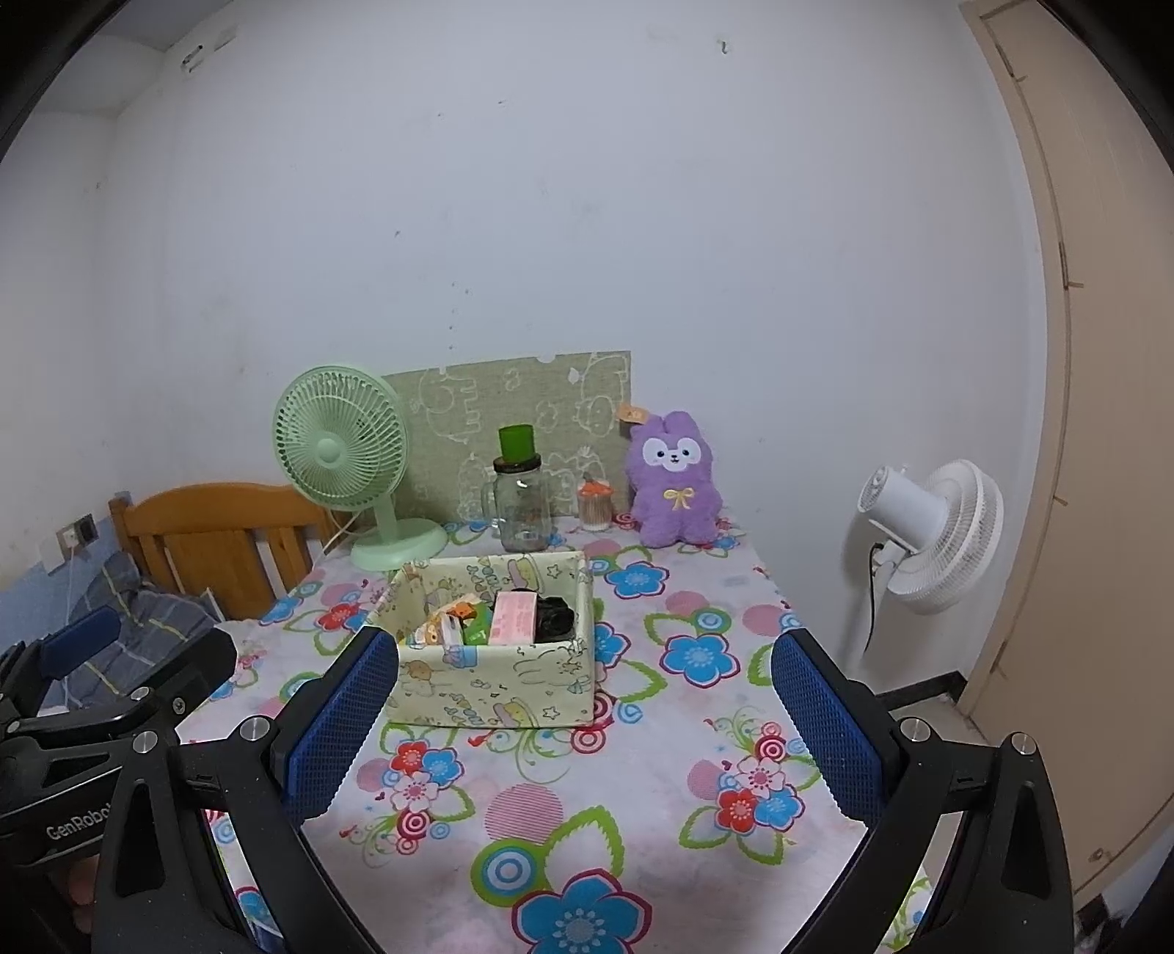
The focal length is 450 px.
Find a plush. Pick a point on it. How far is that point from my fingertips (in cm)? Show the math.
Where the fingertips would meet: pixel (587, 627), depth ~ 12.9 cm
Plush: pixel (670, 461), depth ~ 66.8 cm
Forward = object depth - fingertip depth = 66.8 - 12.9 = 53.9 cm
Right of the fingertips ~ 12.9 cm
Down from the fingertips ~ -9.8 cm
Total distance = sqrt(forward**2 + right**2 + down**2) = sqrt(53.9**2 + 12.9**2 + (-9.8)**2) = 56.3 cm
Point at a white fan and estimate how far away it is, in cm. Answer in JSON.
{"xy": [943, 528], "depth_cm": 57.9}
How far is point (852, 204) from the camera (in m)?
0.59
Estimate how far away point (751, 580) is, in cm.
55.4
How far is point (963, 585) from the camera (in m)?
0.51
